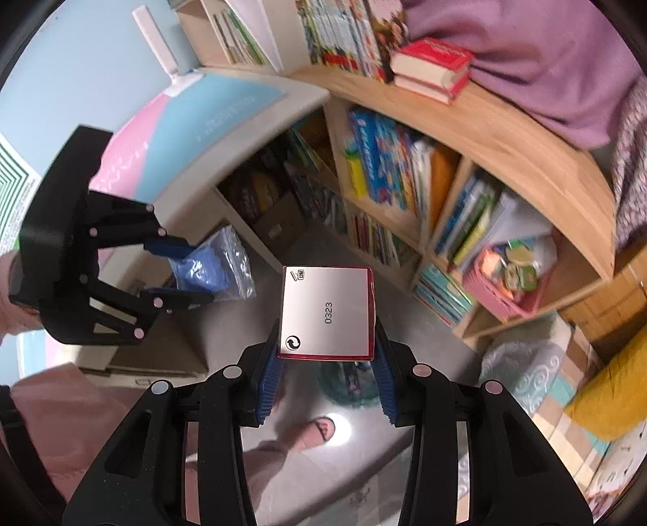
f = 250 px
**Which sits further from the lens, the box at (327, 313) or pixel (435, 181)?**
Pixel (435, 181)

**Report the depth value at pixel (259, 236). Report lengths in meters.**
About 0.872 meters

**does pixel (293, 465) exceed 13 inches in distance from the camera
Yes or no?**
Yes

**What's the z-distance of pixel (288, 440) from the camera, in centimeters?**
About 74.1 centimeters

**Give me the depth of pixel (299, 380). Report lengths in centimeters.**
About 88.2 centimeters

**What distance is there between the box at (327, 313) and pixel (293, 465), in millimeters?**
About 1031 millimeters

